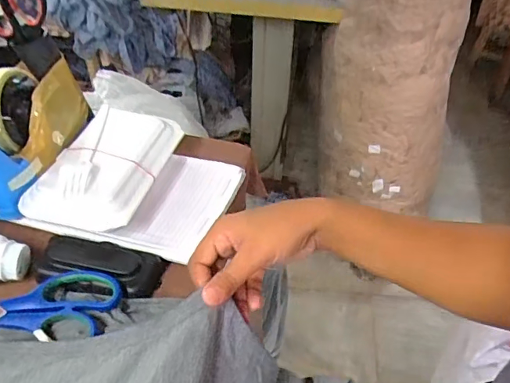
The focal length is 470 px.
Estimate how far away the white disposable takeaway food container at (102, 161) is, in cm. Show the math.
Opposite edges: (19, 210), (183, 133)
True size ≈ 18.9 cm
Apparent size = √((183 − 19)² + (210 − 133)²) = 181 px
Distance from the camera = focal length × true size / apparent size = 470 × 18.9 / 181 = 49.1 cm
